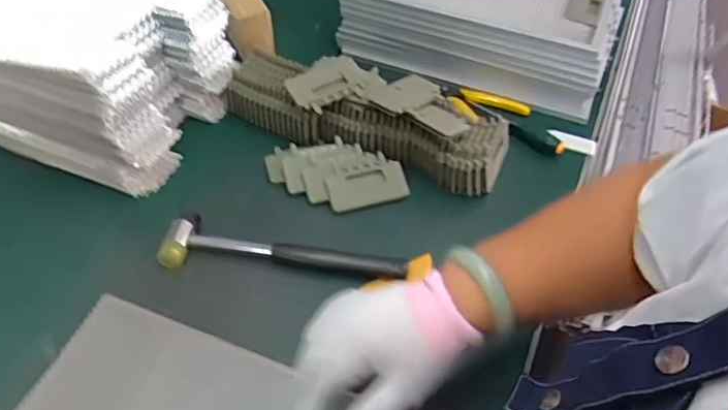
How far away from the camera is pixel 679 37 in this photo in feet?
4.342

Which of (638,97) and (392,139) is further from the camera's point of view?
(638,97)

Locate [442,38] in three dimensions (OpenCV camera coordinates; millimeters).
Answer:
(101, -214, 745)

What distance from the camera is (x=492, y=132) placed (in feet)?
2.131

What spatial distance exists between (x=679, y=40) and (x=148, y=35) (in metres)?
1.208

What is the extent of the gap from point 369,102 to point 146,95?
22.9 centimetres

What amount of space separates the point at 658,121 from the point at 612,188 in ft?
2.141

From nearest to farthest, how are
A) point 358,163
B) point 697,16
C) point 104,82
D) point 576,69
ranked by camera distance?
1. point 104,82
2. point 358,163
3. point 576,69
4. point 697,16

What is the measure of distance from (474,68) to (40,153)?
525 mm

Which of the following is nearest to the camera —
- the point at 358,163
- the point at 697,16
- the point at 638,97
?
the point at 358,163

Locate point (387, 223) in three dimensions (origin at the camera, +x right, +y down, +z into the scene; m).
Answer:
(0.025, 0.020, 0.614)

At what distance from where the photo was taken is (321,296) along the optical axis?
560 millimetres

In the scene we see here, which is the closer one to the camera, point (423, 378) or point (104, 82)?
point (423, 378)

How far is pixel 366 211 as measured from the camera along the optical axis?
61.5cm

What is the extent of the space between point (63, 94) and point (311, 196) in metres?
0.254

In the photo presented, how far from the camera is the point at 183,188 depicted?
25.25 inches

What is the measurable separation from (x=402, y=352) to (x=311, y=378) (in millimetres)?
71

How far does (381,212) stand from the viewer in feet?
2.024

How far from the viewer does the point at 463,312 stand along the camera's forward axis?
402mm

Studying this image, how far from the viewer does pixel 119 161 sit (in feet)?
1.930

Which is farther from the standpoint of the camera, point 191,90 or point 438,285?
point 191,90

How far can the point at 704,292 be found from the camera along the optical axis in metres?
0.260

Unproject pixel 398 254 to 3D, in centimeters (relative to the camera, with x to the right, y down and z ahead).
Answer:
(3.6, 5.2, 60.9)
